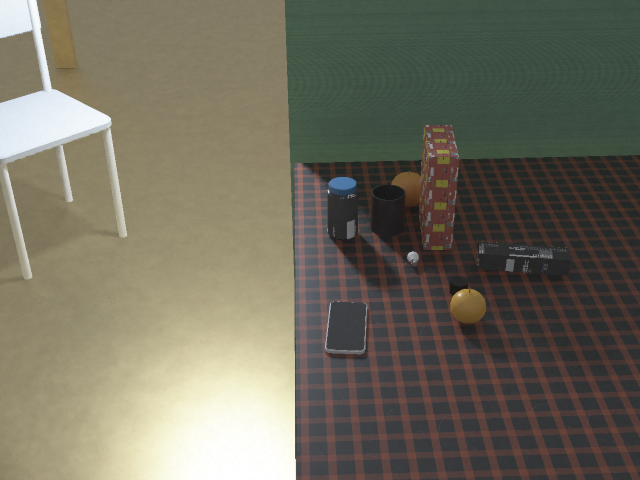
[request] Give me the depth of the spot at pixel (x=349, y=333). (Unit: m) Digits only.
[reply] 1.52
[request] Depth to the box at (x=438, y=187), please. (Unit: m) Digits only.
[reply] 1.69
[request] The phone at (x=346, y=328) — depth, in m? Digits only.
[reply] 1.53
[request] Report the depth value at the mug at (x=387, y=210). (Unit: m) Digits only.
[reply] 1.78
[request] Can you estimate how far the box at (x=438, y=187) is from the phone at (x=346, y=328), in m? Digits only.
[reply] 0.36
[request] The spot at pixel (x=349, y=333) to the mug at (x=387, y=210), how far, in m? Digits only.
[reply] 0.36
[request] Quick one: the cap at (x=457, y=284) or the spot at pixel (x=151, y=338), which is farther out from the camera?
[reply] spot at pixel (x=151, y=338)
[request] Estimate how far from the lens the spot at pixel (x=545, y=249) is. (Unit: m) Digits only.
[reply] 1.69
